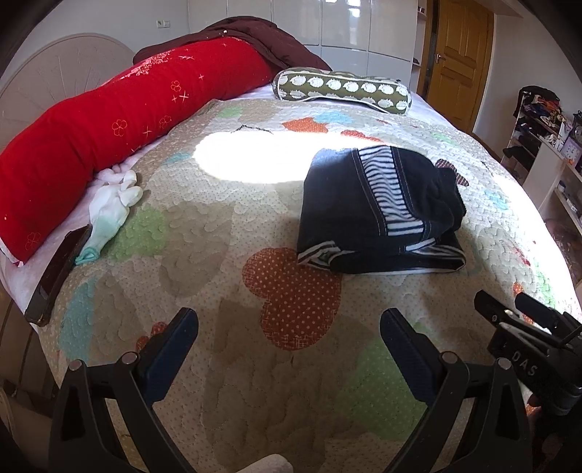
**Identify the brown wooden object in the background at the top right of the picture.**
A wooden door

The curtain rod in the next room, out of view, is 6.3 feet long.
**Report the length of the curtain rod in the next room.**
The curtain rod is 6.3 feet long.

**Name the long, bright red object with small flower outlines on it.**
A red pillow or bolster

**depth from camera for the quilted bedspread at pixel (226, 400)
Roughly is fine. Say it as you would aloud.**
Twelve centimetres

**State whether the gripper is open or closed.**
The gripper is open.

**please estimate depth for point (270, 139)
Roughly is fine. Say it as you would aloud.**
Thirty-seven centimetres

